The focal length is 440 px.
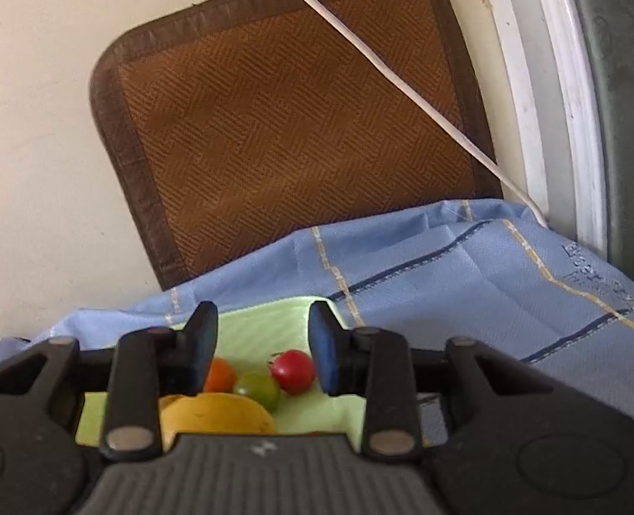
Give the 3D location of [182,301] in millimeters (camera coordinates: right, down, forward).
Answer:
(-132, 46, 425)

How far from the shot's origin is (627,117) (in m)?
0.296

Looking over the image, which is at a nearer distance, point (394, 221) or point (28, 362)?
point (28, 362)

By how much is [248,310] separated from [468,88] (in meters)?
0.317

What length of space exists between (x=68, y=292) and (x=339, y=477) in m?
0.489

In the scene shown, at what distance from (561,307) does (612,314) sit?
0.129 feet

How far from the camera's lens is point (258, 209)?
422 mm

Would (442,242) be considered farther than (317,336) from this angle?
Yes

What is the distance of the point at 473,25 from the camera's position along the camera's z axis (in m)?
0.406

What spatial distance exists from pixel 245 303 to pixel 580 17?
1.298ft

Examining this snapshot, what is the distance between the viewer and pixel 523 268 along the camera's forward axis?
1.079 feet

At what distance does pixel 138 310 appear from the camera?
0.413 metres

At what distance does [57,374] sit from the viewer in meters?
0.069

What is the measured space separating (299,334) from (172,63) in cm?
26.4

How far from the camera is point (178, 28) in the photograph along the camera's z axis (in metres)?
0.350

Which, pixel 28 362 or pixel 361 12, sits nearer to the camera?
pixel 28 362

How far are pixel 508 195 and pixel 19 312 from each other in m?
0.590

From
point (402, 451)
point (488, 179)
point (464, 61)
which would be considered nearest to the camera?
point (402, 451)

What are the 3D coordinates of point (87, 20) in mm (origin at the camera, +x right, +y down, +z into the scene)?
(-228, -237, 357)

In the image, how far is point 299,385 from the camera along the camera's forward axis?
0.857ft

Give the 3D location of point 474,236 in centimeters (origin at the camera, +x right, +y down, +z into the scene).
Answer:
(13.7, -1.6, 36.7)

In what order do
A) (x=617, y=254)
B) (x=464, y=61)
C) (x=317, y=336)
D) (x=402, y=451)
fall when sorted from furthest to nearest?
1. (x=464, y=61)
2. (x=617, y=254)
3. (x=317, y=336)
4. (x=402, y=451)

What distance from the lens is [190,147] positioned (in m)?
0.396
